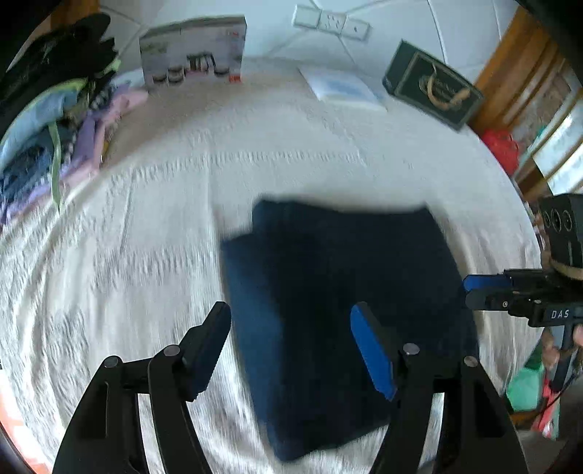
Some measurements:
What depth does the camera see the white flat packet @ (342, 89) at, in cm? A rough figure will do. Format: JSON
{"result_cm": 40}
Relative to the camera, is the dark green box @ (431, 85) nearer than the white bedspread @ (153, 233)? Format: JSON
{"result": false}
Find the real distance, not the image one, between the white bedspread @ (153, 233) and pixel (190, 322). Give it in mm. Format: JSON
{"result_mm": 103}
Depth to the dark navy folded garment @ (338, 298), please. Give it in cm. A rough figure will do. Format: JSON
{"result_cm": 19}
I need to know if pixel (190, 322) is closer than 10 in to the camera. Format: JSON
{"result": true}
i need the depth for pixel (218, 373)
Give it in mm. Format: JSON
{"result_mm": 164}
